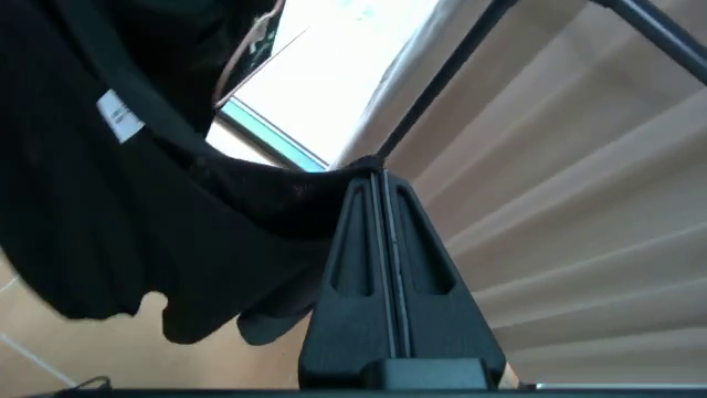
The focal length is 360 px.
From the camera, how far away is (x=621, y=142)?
1.882 ft

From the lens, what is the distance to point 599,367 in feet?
3.375

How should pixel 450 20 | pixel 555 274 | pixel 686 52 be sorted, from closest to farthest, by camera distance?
pixel 686 52 < pixel 450 20 < pixel 555 274

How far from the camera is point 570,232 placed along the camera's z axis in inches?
29.69

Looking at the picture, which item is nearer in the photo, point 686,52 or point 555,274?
point 686,52

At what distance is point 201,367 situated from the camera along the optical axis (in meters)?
1.016

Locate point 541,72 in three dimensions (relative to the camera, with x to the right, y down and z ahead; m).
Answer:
(0.304, -0.198, 0.567)

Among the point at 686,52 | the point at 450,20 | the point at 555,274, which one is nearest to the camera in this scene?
the point at 686,52

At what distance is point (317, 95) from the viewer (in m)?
1.431

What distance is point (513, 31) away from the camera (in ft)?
1.763

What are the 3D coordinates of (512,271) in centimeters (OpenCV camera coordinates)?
(42.8, 19.9, 94.7)

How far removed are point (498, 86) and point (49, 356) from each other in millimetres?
1226

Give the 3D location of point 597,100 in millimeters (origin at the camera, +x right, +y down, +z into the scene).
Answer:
(383, -150, 552)

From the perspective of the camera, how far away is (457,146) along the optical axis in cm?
76.2

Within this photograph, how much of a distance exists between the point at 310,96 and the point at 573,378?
1.358m

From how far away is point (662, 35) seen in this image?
30.1 centimetres

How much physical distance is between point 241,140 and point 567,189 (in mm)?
1075

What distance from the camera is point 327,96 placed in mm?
1436

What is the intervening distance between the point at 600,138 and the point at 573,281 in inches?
16.14

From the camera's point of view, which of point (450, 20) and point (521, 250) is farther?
point (521, 250)

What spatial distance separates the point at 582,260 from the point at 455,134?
406 millimetres

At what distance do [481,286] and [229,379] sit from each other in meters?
0.794

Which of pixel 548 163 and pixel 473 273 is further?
pixel 473 273
